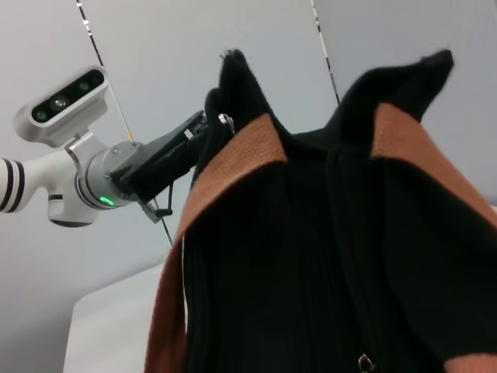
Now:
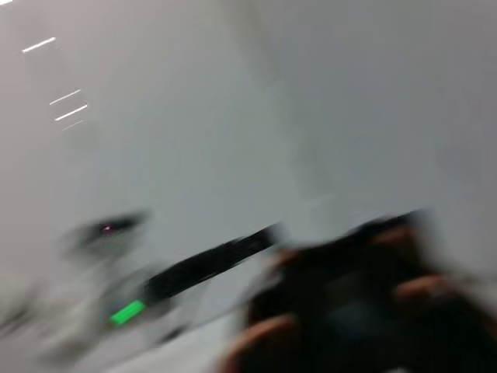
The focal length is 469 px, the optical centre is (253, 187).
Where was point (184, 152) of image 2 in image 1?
[184, 63]
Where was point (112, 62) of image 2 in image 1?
out of view
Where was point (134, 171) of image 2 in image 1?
[130, 83]
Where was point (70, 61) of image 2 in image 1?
out of view
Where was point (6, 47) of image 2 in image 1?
out of view
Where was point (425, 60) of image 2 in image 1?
out of view
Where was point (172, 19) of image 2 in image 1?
out of view
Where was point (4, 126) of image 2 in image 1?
out of view
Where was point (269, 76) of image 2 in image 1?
out of view
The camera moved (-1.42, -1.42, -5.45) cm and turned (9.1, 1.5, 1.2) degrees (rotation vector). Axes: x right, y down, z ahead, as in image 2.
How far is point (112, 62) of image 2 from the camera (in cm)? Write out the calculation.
Same point in image 1: out of view, so can't triangulate
Estimated depth ≈ 85.9 cm
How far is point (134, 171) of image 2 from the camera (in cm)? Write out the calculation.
Same point in image 1: (130, 83)
Lens distortion: small
With the camera's turn undone = (130, 83) rotated by (-9.1, -1.5, -1.2) degrees = (118, 161)
Shift in x = 118 − 134 = -16 px
Pixels from centre = 118 − 253 = -135 px
Depth = (focal length × move right − pixels from centre × move ahead) / shift = (469 × (-1.42) − (-135) × (-5.45)) / (-16) = (-665.98 − 735.75) / (-16) = -1401.73 / (-16) = 87.6 cm
